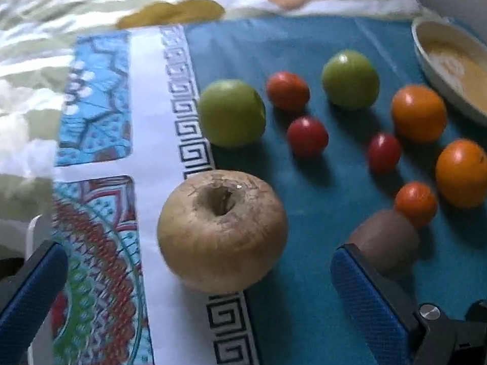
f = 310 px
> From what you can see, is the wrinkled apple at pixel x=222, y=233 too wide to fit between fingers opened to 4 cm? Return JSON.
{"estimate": true}
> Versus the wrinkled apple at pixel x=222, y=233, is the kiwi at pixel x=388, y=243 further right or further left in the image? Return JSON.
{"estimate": "right"}
